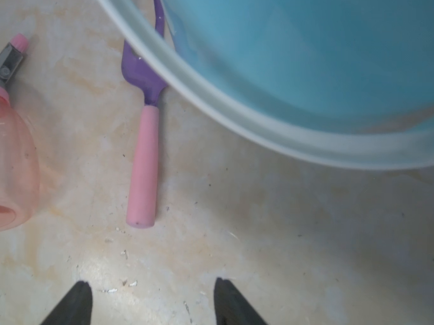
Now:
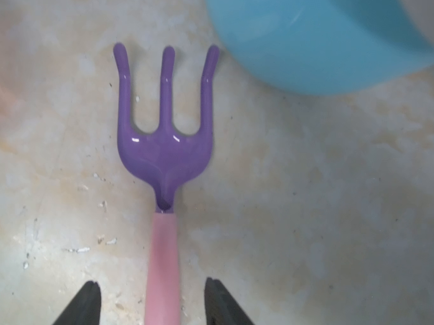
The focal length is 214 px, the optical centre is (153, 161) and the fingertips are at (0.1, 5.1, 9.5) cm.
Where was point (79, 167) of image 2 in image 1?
[105, 223]
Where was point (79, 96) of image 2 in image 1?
[102, 167]
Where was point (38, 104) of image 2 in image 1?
[75, 177]
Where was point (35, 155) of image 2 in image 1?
[75, 216]
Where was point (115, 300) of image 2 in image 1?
out of view
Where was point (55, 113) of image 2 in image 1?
[86, 182]
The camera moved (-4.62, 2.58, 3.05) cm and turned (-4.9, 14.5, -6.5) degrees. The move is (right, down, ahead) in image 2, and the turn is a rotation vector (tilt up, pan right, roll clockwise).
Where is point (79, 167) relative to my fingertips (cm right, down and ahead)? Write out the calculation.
Same point in image 1: (105, 223)
Lens distortion: small
Corrected for the turn = (105, 223) rotated by (4.9, -14.5, 6.5) degrees = (39, 199)
Parallax in x = 39 - 79 = -40 px
Pixels from centre = 39 - 153 = -114 px
Depth = (focal length * move right - pixels from centre * move ahead) / parallax = (214 * (-4.62) - (-114) * 3.05) / (-40) = (-988.68 - (-347.7)) / (-40) = -640.98 / (-40) = 16.0 cm
Right of the camera = (x - centre x) * depth / focal length = (79 - 153) * 16.0 / 214 = -5.5 cm
Down from the camera = (y - centre y) * depth / focal length = (167 - 161) * 16.0 / 214 = 0.4 cm
From the fingertips = (right, down, depth) - fingertips = (-5.5, 0.4, 16.0) - (0.1, 5.1, 9.5) = (-5.6, -4.7, 6.5) cm
Would closing now pinch that exact spot? no
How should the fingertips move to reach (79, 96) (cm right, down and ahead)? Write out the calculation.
Same point in image 1: (102, 167)
Lens distortion: small, but non-square pixels can throw off triangulation
Estimated depth ~ 16.4 cm
Right of the camera ~ -5.7 cm
Down from the camera ~ -4.7 cm
From the fingertips = (right, down, depth) - fingertips = (-5.7, -4.7, 16.4) - (0.1, 5.1, 9.5) = (-5.8, -9.8, 6.9) cm
Would closing now pinch that exact spot? no
